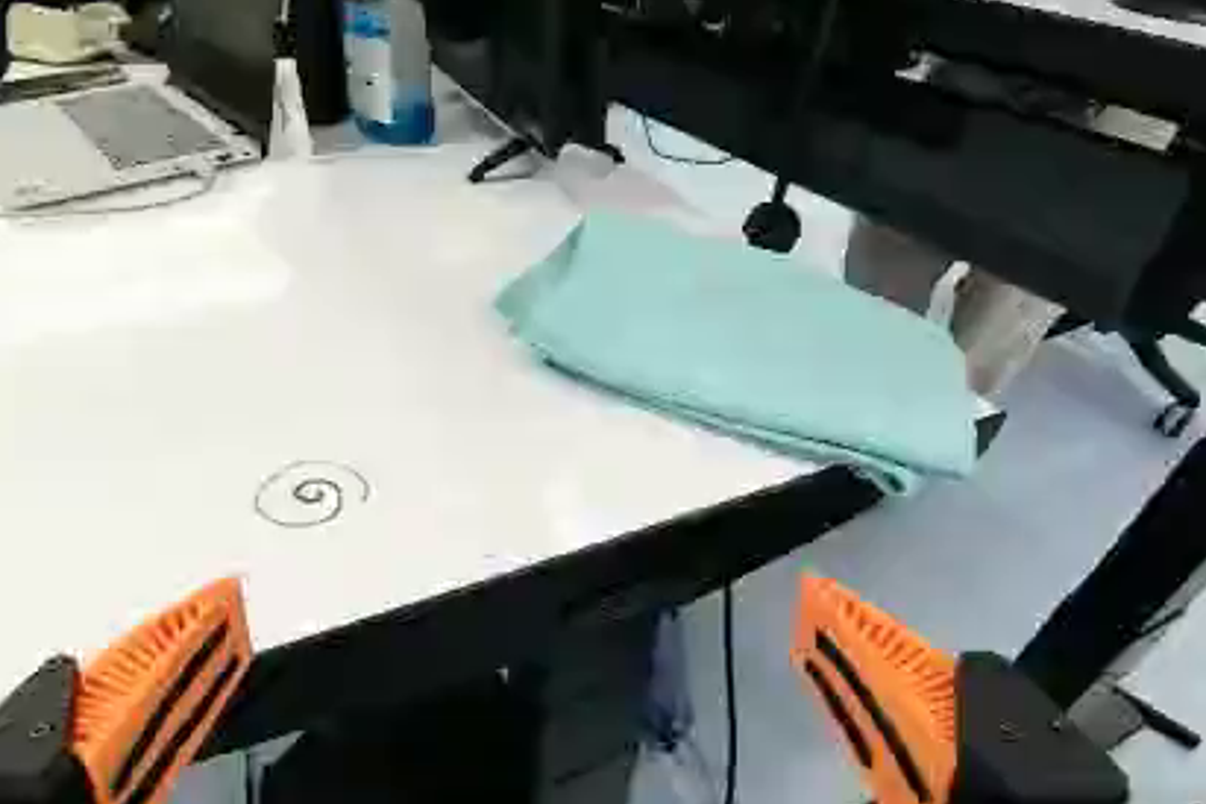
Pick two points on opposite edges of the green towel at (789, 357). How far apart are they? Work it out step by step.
True span ≈ 28.1 cm
Opposite edges: (529, 267), (975, 422)
Apparent span = √((975 - 529)² + (422 - 267)²) = 472 px
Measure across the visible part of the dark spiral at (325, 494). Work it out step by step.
True span ≈ 5.3 cm
Opposite edges: (256, 494), (368, 494)
Apparent span = 368 - 256 = 112 px
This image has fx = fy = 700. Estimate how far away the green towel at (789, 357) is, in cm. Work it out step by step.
Distance = focal length × true span / apparent span = 700 × 28.1 / 472 = 41.7 cm
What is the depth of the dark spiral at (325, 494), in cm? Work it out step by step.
Distance = focal length × true span / apparent span = 700 × 5.3 / 112 = 33.1 cm
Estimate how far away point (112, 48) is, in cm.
96.8
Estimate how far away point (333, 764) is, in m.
0.891
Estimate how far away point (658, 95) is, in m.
0.793
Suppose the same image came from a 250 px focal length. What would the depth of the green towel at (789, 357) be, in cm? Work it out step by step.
Distance = focal length × true span / apparent span = 250 × 28.1 / 472 = 14.9 cm
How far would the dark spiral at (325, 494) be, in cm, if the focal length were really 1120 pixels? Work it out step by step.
Distance = focal length × true span / apparent span = 1120 × 5.3 / 112 = 53.0 cm
